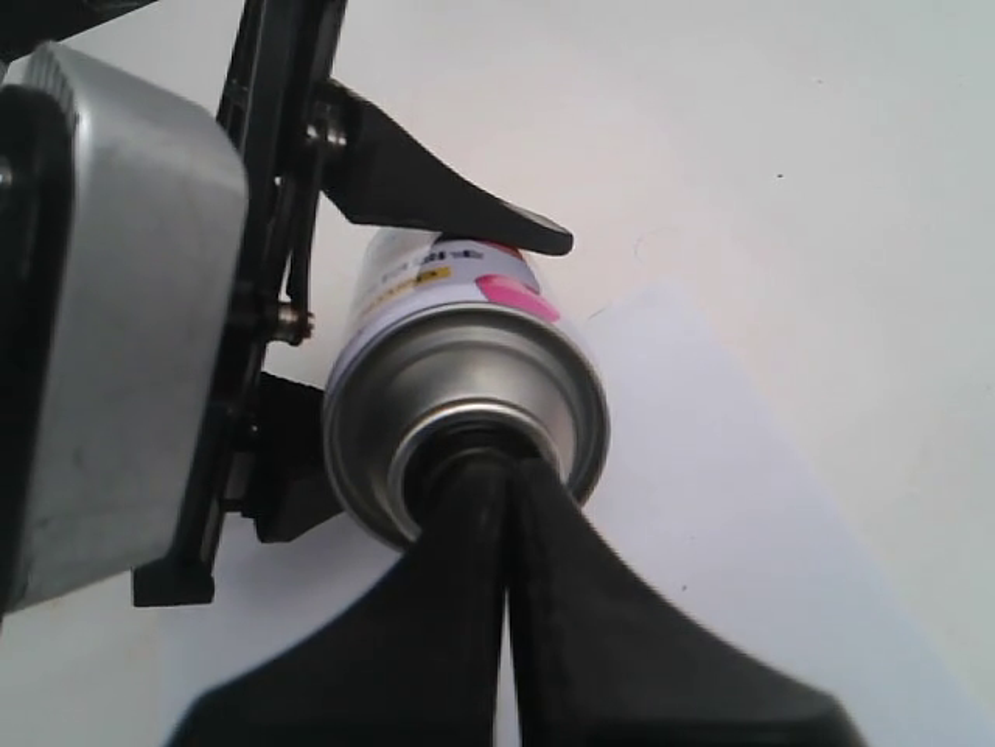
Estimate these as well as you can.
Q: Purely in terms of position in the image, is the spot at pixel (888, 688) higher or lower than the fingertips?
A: Lower
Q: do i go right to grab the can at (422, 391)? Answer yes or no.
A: No
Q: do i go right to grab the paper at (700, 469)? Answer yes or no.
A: Yes
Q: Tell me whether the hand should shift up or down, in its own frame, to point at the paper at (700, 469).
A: down
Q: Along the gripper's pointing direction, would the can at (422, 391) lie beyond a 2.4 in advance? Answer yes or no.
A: No
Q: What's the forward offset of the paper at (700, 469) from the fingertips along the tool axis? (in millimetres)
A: 126
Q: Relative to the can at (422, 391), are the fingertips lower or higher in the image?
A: Lower
